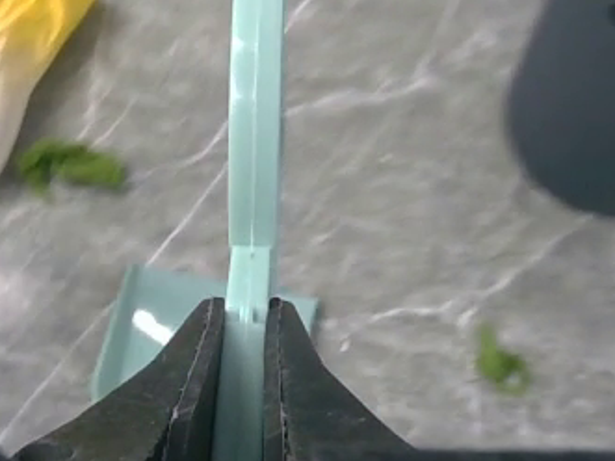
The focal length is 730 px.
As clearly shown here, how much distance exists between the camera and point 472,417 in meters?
0.52

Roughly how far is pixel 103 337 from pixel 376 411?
0.21m

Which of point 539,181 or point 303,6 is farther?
point 303,6

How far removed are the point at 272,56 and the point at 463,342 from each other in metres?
0.44

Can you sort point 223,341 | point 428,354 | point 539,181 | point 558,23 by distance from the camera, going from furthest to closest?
point 539,181 → point 428,354 → point 558,23 → point 223,341

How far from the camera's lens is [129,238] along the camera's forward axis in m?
0.56

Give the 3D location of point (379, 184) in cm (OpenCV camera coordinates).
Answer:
(5.6, -3.6, 57.7)

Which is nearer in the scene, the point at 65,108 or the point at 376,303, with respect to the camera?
the point at 376,303

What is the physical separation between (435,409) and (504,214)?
0.522 ft

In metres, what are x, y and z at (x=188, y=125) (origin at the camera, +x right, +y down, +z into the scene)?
(-0.097, -0.085, 0.590)

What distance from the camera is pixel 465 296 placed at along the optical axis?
0.55 meters

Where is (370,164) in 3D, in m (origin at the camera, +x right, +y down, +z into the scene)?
(0.049, -0.052, 0.582)

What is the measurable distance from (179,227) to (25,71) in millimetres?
170

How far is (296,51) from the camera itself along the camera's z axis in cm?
61.4

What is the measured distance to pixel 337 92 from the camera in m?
0.60

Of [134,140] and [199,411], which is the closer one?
[199,411]

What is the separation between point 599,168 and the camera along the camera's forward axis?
0.50 meters

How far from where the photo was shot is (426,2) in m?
0.63

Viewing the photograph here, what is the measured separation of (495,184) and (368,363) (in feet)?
0.57

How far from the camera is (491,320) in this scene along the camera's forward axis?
544 millimetres

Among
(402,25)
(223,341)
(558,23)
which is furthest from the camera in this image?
(402,25)

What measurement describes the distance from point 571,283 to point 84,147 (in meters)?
0.39

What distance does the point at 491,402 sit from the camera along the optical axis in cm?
52.5
